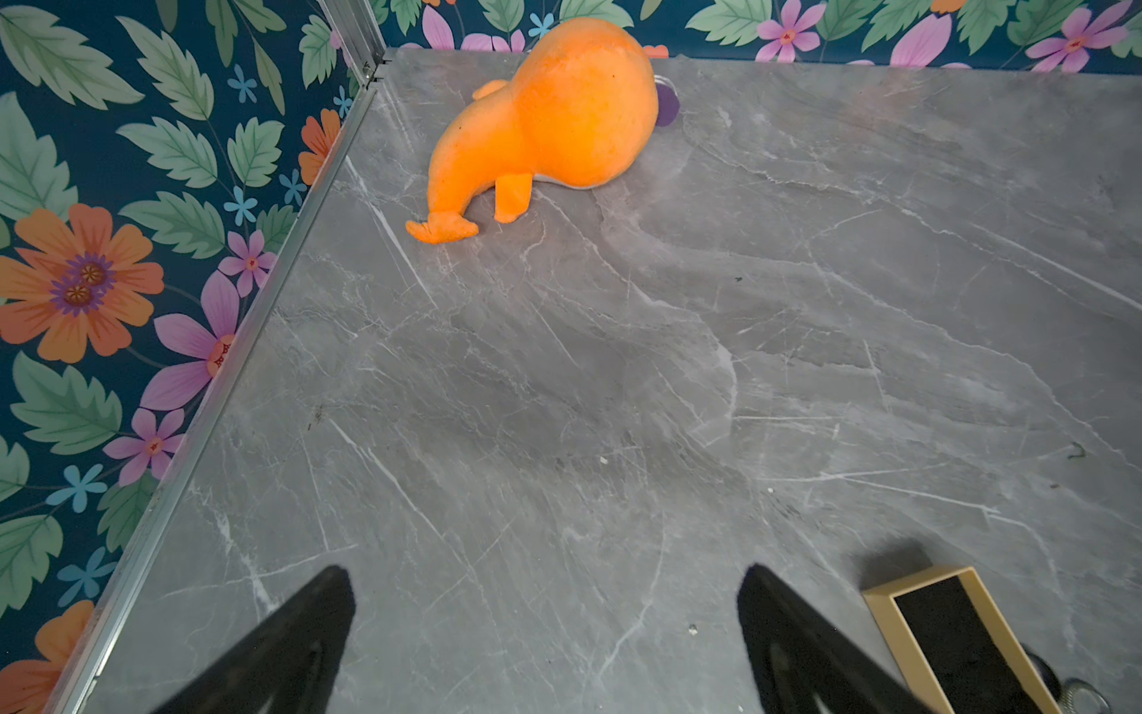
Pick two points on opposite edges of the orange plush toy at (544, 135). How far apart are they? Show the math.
Actual size ~ 22.5 cm
Endpoints: (417, 238), (645, 54)
Size in pixels = sqrt((645 - 417)**2 + (238 - 54)**2) = 293 px
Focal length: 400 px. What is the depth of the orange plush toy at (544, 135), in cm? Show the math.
Distance from the camera = focal length * actual size / size in pixels = 400 * 22.5 / 293 = 30.7 cm
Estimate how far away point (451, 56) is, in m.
0.46
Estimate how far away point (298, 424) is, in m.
0.30
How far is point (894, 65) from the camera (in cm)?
39.2
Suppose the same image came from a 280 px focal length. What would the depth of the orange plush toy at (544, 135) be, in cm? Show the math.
Distance from the camera = focal length * actual size / size in pixels = 280 * 22.5 / 293 = 21.5 cm
